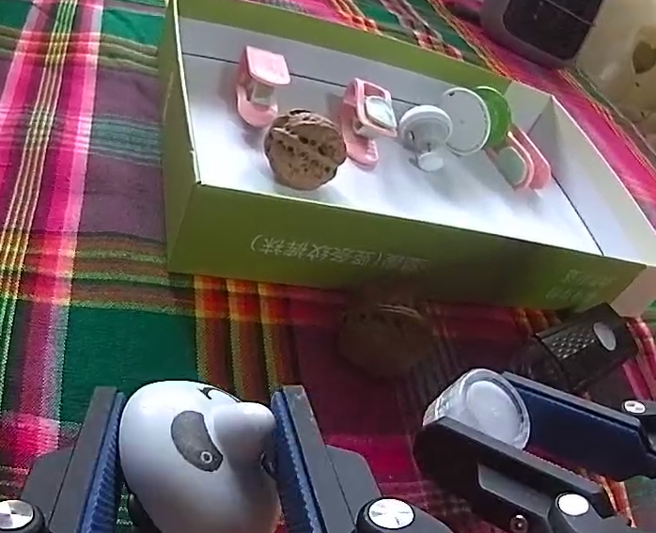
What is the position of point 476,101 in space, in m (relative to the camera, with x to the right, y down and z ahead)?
(0.078, -0.082, 0.282)

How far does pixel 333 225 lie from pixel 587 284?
129 millimetres

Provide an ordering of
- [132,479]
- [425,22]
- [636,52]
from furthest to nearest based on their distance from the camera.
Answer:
[636,52] > [425,22] > [132,479]

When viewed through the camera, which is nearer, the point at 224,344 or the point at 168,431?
the point at 168,431

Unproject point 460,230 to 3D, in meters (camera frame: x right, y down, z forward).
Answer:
(0.044, -0.011, 0.185)

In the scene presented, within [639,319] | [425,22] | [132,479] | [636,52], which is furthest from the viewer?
[636,52]

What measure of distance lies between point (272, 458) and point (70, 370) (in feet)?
0.211

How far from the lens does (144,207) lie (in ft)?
0.611

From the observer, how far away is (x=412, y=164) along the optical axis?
0.905ft

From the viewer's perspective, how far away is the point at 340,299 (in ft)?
0.637

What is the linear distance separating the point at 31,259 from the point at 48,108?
0.265ft

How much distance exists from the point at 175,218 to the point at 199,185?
2.1cm

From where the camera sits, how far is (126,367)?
5.80 inches

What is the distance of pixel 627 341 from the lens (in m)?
0.218

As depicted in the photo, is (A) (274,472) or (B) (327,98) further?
(B) (327,98)

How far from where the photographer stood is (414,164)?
0.908 ft

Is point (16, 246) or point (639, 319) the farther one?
point (639, 319)

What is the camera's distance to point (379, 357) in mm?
167

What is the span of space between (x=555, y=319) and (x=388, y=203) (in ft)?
0.294

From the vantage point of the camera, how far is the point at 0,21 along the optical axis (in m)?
0.232

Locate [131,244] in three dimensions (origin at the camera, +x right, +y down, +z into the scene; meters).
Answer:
(-0.061, -0.007, 0.173)

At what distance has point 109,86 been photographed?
227mm

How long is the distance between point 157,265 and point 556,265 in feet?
0.488
